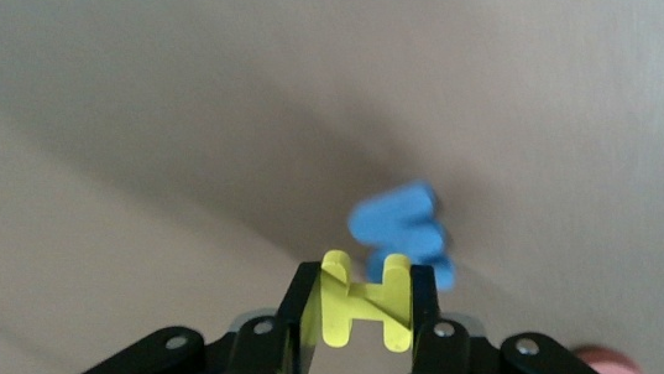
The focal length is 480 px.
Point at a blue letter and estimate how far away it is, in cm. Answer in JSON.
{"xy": [404, 232], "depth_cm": 16.9}
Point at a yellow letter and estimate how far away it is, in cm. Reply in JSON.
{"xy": [356, 302], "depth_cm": 14.9}
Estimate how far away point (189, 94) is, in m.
0.173
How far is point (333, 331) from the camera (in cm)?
15.4
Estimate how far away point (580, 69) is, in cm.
15.0
